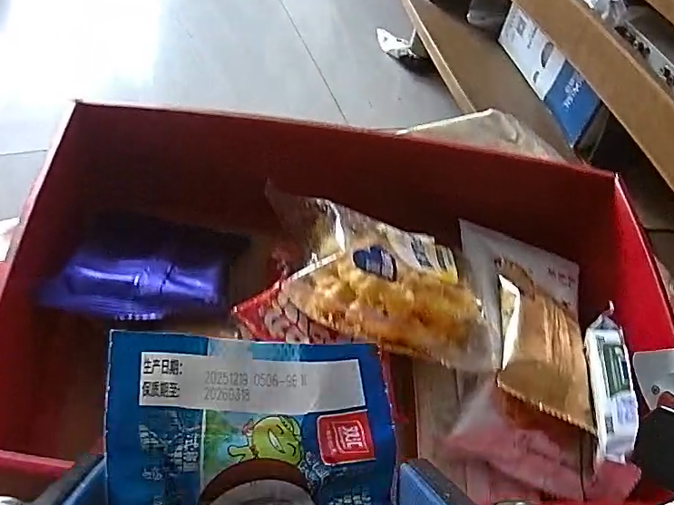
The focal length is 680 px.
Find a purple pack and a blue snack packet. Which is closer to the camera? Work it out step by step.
Purple pack: at (141, 277), depth ≈ 26.5 cm
Blue snack packet: at (250, 482), depth ≈ 14.0 cm
Comparison: 14.0 < 26.5
Answer: blue snack packet
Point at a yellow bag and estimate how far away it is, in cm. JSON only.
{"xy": [386, 291], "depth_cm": 25.3}
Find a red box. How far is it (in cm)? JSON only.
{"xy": [33, 318], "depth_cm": 25.3}
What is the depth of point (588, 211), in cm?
32.0
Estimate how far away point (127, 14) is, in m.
0.988
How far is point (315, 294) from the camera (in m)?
0.250
